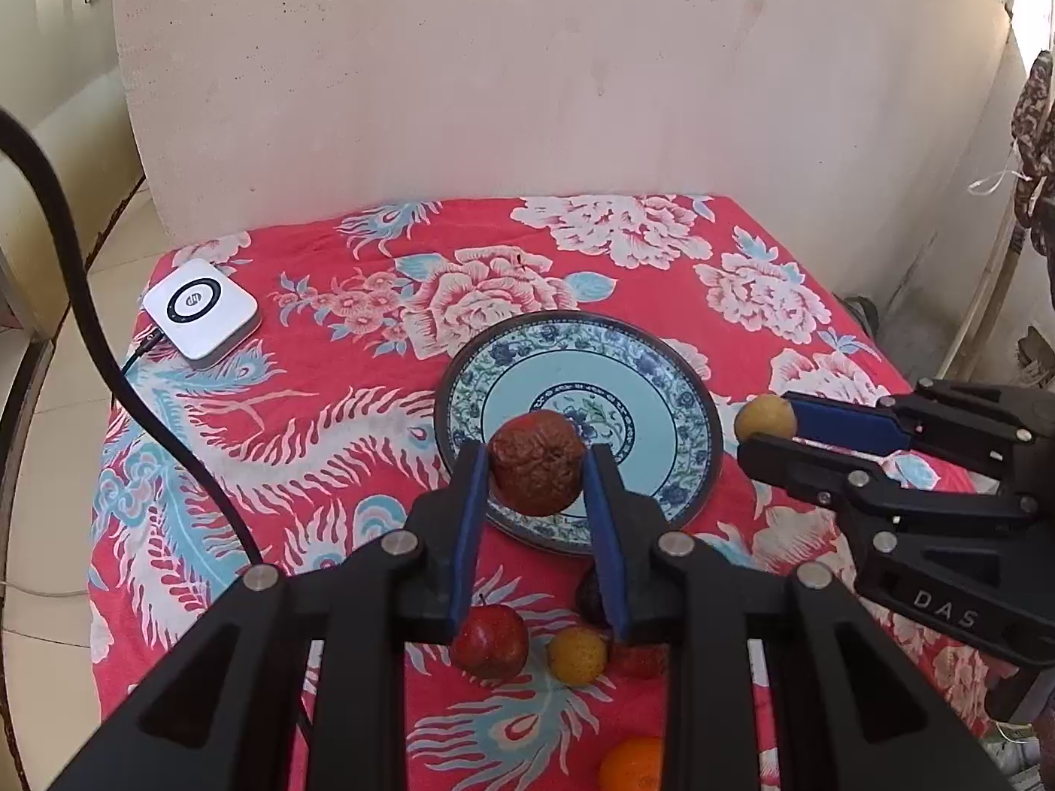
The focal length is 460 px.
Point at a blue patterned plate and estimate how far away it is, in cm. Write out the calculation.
Location: (610, 378)
Opposite edges: (447, 372), (722, 443)
Apparent size = √((722 - 447)² + (443 - 372)²) = 284 px
Physical size ≈ 14.9 cm
Distance = focal length · physical size / apparent size = 460 · 14.9 / 284 = 24.1 cm
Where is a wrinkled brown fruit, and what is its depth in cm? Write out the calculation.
Location: (535, 453)
Opposite edges: (531, 412), (545, 515)
Apparent size = √((545 - 531)² + (515 - 412)²) = 104 px
Physical size ≈ 2.8 cm
Distance = focal length · physical size / apparent size = 460 · 2.8 / 104 = 12.4 cm
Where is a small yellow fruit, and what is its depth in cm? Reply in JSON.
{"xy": [577, 653], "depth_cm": 14.1}
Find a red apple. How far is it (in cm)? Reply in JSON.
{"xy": [489, 650], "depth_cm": 13.3}
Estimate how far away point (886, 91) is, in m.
0.416
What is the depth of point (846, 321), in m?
0.338
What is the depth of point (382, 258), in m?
0.312
